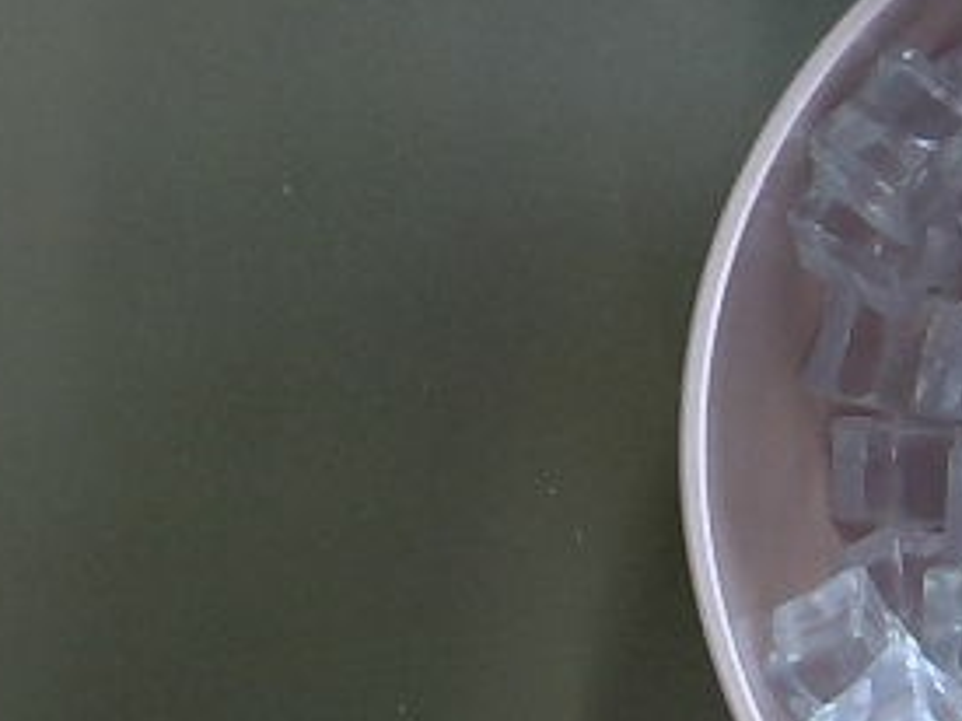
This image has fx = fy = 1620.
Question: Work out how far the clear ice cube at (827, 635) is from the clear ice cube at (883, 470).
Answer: 43 mm

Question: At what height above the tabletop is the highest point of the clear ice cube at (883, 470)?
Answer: 39 mm

